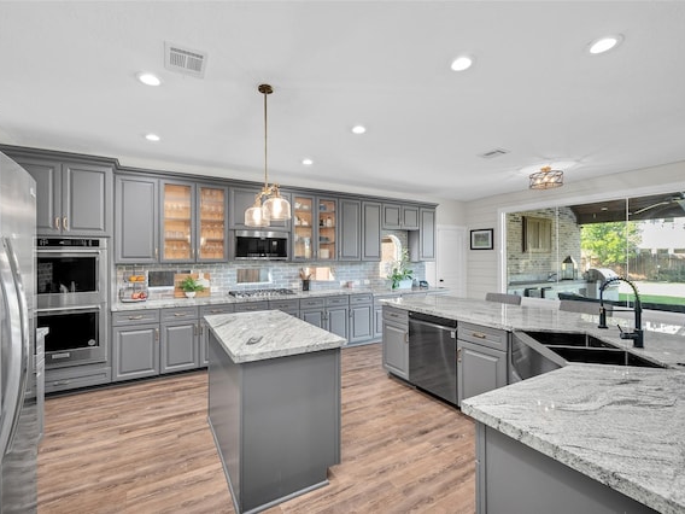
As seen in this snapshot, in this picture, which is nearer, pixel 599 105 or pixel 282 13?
pixel 282 13

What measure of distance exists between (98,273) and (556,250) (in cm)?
671

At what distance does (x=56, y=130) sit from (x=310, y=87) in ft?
8.54

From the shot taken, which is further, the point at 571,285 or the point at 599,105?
the point at 571,285

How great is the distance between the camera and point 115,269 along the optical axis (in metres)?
3.88

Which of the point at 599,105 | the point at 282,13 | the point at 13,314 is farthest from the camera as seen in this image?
the point at 599,105

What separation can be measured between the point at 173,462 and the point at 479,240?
20.9ft

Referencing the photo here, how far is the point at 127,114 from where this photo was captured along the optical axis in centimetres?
278

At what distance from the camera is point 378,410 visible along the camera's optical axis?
304cm

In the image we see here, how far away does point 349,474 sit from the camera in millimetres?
2154

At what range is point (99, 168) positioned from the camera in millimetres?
3407

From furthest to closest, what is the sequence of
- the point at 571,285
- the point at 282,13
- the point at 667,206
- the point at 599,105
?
the point at 571,285
the point at 667,206
the point at 599,105
the point at 282,13

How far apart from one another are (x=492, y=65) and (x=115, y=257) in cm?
407

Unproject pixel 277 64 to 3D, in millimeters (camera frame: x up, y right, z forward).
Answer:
(1255, -426, 2130)

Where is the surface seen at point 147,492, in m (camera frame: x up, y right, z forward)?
(-1.42, -1.18, 1.94)

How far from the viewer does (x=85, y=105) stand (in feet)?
8.52

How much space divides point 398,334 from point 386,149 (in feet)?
6.97

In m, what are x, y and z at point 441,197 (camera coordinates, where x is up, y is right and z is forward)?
(1.21, 2.01, 6.79)

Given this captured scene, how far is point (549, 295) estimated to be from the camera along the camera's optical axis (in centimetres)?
585

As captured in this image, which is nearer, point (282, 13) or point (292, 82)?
point (282, 13)

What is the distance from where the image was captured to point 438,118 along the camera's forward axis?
9.92 ft

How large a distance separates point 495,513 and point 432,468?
47.8 inches

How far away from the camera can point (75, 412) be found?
9.51 ft
